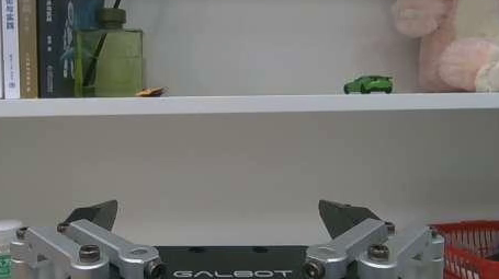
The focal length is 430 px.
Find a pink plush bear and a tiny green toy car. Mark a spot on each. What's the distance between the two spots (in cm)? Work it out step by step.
Pink plush bear: pixel (456, 8), depth ≈ 63.6 cm
Tiny green toy car: pixel (364, 84), depth ≈ 56.3 cm
Difference across the image ≈ 20.5 cm
Depth difference = 63.6 - 56.3 = 7.3 cm
Distance = √(difference across the image² + depth difference²) = √(20.5² + 7.3²) = 21.8 cm
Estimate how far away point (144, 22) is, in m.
0.691
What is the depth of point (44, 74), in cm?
49.5
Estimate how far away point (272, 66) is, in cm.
71.4
